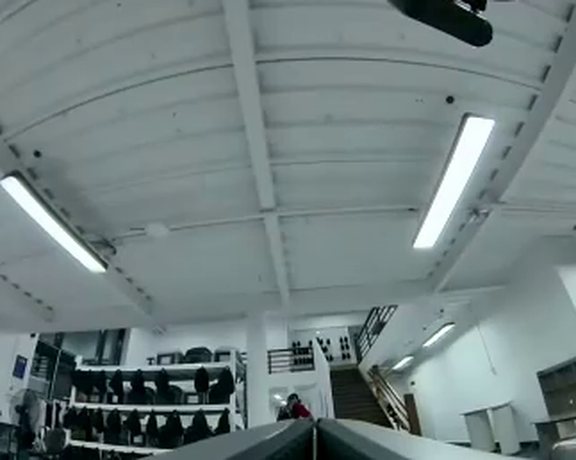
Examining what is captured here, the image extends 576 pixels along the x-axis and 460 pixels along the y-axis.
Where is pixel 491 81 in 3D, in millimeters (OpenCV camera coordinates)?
(1330, -1090, 1512)

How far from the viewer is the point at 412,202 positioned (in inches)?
94.39

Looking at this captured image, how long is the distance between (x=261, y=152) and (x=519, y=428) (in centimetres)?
479.7

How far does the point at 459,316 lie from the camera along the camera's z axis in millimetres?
4348

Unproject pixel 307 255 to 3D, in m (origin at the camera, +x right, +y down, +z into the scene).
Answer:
(0.213, 0.280, 2.957)

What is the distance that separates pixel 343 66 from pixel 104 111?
153.2cm

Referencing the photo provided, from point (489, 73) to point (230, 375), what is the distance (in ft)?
10.571

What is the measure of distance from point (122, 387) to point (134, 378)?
23.5 cm

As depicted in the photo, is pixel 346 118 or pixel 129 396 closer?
pixel 346 118

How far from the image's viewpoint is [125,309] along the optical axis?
3.532 m

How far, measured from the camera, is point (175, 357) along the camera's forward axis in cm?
263.3

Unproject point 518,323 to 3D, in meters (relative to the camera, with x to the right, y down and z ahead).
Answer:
(3.285, 1.191, 2.910)

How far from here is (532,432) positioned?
84.27 inches

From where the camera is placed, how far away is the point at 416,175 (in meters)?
2.166

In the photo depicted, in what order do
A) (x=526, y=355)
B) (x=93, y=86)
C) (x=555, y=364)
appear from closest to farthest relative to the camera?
(x=93, y=86), (x=555, y=364), (x=526, y=355)

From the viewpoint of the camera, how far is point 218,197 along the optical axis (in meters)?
2.283

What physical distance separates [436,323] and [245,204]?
14.397 feet

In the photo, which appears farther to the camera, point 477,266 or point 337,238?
point 477,266

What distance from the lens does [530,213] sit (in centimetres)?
242.6

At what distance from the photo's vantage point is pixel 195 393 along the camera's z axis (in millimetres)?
2358

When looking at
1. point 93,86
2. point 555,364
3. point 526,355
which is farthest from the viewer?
point 526,355

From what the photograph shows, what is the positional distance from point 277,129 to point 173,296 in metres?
2.680

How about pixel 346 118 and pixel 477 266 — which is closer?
pixel 346 118
